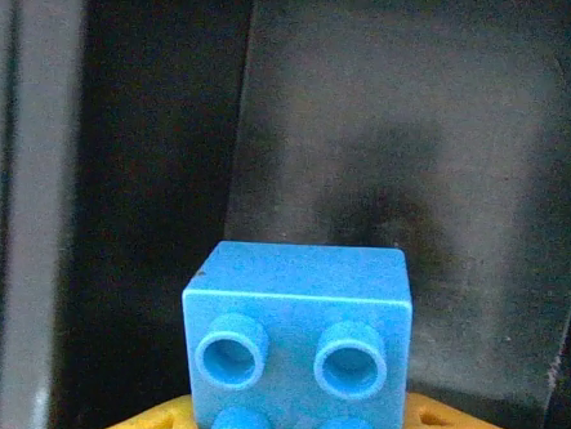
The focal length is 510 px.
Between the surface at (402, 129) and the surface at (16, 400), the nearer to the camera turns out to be the surface at (16, 400).
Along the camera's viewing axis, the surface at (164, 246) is 11 cm out.
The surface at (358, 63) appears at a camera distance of 14 cm.
